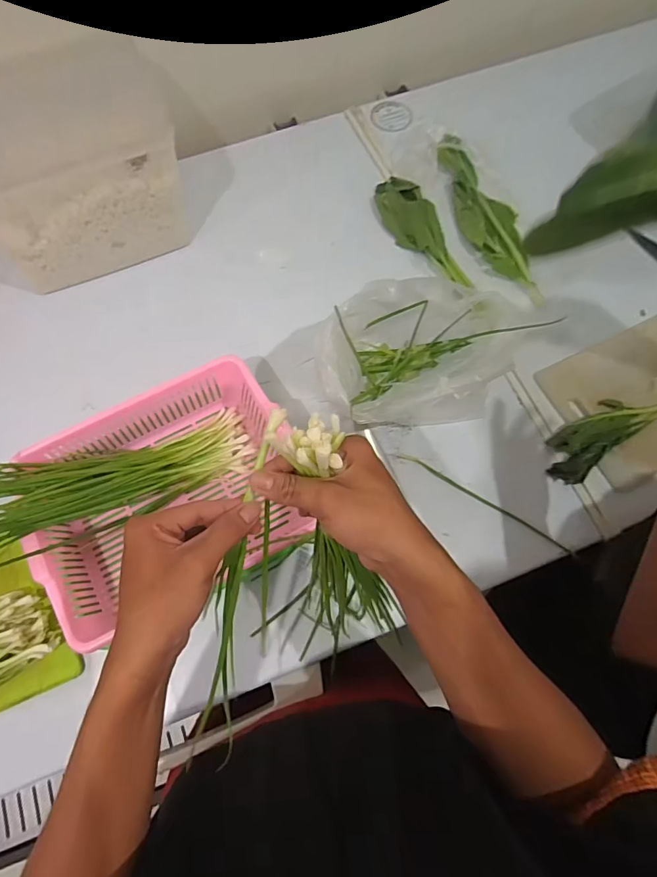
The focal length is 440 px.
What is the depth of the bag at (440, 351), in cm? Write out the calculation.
Edge pixels: (324, 324), (558, 322)
Physical size: about 30.7 cm
Size in the image = sqrt((558 - 324)^2 + (324 - 322)^2) = 234 px
Depth = focal length * physical size / size in the image = 440 * 30.7 / 234 = 57.7 cm
